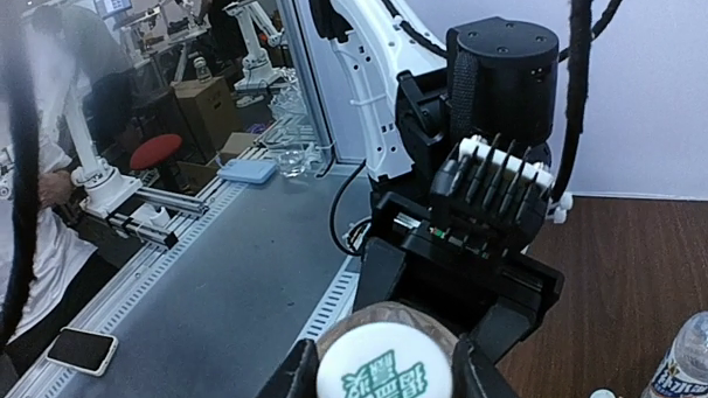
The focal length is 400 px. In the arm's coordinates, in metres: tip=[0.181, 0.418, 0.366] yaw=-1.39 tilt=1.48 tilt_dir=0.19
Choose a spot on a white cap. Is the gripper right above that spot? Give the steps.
White cap: at (386, 376)
Spot straight below the gripper: (386, 361)
Gap right in the image ≈ 0.002 m
Gap up in the image ≈ -0.015 m
Image right, in the arm's axes = (cos(yaw), sin(yaw)) = (cos(-1.39), sin(-1.39)) = (0.180, -0.984)
Image up, in the arm's axes = (-sin(yaw), cos(yaw)) = (0.984, 0.180)
Move = gap right * image right + gap up * image up = 0.002 * (0.180, -0.984) + (-0.015) * (0.984, 0.180) = (-0.014, -0.005) m
New position = tip + move = (0.181, 0.418) + (-0.014, -0.005) = (0.167, 0.413) m
Distance to move = sqrt((-0.014)^2 + (-0.005)^2) = 0.015 m
Lined up (within 0.02 m)? 0.015 < 0.02, so yes
